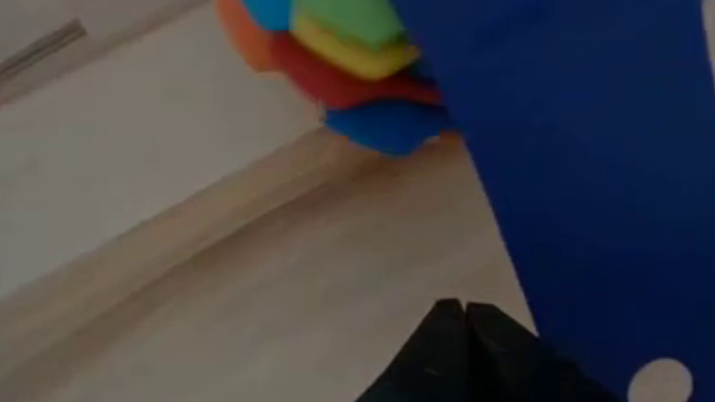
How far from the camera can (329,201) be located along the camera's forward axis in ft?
0.542

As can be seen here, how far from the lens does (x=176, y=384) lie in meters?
0.166

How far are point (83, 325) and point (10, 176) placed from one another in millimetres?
43

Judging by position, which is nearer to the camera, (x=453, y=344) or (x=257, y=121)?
(x=453, y=344)

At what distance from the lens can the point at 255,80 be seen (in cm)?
16.5

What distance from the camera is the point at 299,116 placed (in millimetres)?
165

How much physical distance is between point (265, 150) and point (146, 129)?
3.1 cm

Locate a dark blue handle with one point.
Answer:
(538,302)

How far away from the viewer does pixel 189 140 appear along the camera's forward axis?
0.166 m

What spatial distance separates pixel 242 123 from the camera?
16.5 centimetres

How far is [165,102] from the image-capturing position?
16.6 centimetres

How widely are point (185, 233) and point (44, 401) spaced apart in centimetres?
5.8

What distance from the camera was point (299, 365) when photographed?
166 millimetres

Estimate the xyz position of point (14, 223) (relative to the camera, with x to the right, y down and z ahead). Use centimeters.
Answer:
(-8.9, 0.6, 16.7)

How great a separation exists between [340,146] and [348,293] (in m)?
0.040

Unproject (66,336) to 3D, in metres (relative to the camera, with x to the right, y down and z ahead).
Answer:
(-0.076, 0.036, 0.167)

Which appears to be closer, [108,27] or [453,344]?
[453,344]
